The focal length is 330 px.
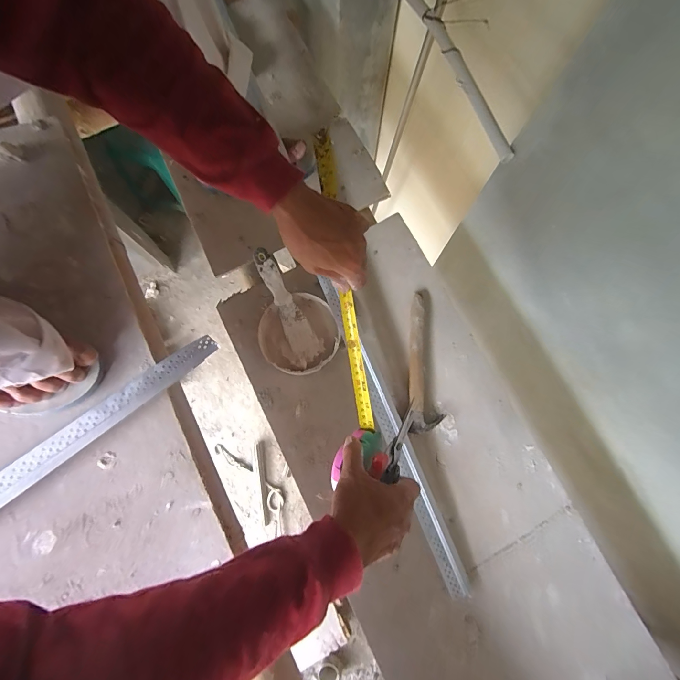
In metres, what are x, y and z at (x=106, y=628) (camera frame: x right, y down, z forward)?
(-0.155, 0.192, 0.221)

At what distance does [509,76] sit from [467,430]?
76.1 cm

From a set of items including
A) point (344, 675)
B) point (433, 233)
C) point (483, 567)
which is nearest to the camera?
point (483, 567)

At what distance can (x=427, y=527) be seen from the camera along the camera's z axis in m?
0.549

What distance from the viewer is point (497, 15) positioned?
66.3cm

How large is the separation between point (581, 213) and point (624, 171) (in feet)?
0.285

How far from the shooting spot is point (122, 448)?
1.315ft

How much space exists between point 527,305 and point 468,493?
40.6 cm

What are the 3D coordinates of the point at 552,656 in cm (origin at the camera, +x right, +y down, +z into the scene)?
(34.0, 50.6, 53.1)

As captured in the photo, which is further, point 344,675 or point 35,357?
point 344,675

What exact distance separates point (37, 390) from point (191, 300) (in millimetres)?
1821

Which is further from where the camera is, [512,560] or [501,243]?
[501,243]

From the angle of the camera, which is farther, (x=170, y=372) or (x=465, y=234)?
(x=465, y=234)

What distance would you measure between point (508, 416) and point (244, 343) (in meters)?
0.506

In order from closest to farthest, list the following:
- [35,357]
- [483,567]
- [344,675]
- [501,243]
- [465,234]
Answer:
[35,357] → [483,567] → [501,243] → [465,234] → [344,675]

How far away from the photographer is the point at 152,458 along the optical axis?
15.77 inches

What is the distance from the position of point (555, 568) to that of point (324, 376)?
1.673ft

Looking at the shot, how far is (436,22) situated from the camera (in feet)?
2.013

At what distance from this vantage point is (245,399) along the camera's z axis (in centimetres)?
195.7

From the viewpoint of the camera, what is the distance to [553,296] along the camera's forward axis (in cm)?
63.3

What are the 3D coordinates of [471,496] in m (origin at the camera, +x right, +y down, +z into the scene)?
(0.229, 0.274, 0.580)

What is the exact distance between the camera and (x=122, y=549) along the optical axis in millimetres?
372

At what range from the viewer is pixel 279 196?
305 mm
